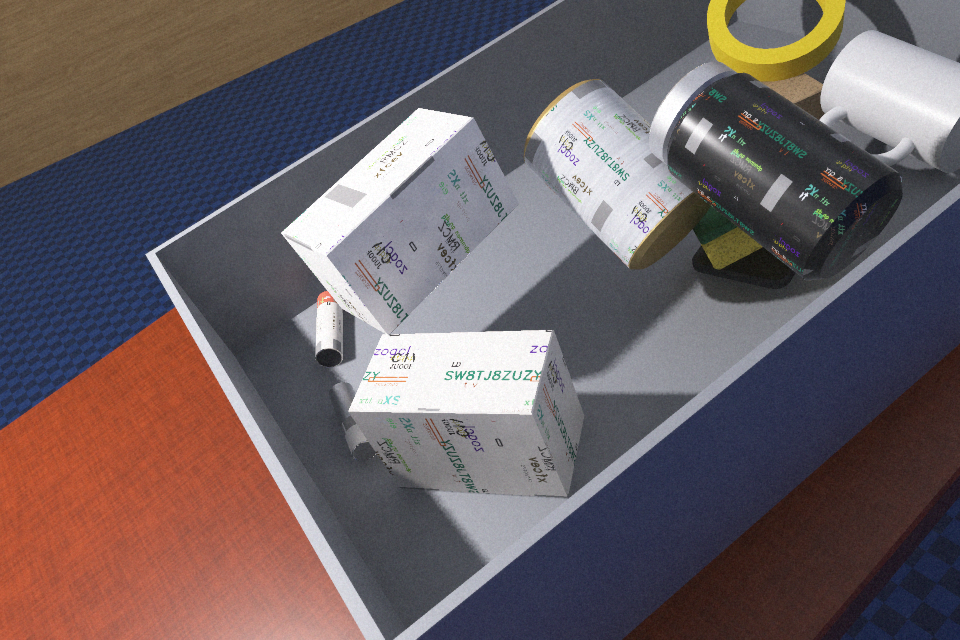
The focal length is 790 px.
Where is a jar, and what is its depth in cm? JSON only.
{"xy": [774, 170], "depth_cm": 39.7}
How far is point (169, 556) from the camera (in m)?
0.53
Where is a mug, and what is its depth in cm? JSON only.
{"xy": [897, 98], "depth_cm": 53.8}
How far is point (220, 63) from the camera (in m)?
2.97
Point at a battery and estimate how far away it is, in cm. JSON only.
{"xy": [329, 331], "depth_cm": 61.4}
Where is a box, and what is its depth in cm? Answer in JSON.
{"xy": [472, 412], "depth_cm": 42.5}
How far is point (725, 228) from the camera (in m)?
0.49
